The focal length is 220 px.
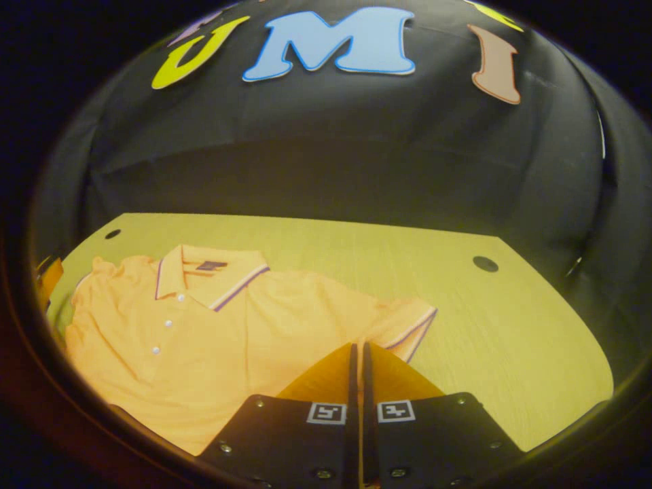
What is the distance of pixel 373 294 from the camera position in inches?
9.96

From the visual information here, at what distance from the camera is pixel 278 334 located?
0.599 ft

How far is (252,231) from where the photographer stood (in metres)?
0.402

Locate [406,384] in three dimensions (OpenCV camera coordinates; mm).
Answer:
(36, 78, 80)

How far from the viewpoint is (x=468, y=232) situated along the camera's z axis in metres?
0.441

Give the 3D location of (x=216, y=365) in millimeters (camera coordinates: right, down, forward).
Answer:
(-97, 112, 140)

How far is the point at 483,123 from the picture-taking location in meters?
0.294

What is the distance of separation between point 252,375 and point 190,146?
0.519 metres

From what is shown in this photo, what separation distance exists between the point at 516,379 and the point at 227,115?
0.663m

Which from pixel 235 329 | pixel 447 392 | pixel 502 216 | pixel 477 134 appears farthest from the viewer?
pixel 502 216

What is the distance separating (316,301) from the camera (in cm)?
22.5

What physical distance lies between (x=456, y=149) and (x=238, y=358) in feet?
1.656

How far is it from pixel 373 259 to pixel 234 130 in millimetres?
400

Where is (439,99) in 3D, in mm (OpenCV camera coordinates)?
(202, -323, 286)

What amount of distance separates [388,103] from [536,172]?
395mm

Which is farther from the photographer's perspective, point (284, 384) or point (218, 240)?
point (218, 240)

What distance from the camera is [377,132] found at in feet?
1.139

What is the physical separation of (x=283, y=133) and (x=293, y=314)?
1.176 feet

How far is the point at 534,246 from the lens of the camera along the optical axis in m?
0.368

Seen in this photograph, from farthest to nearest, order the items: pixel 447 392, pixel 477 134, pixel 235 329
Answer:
pixel 477 134
pixel 235 329
pixel 447 392

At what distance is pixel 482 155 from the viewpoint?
0.335m

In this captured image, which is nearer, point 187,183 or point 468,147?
point 468,147
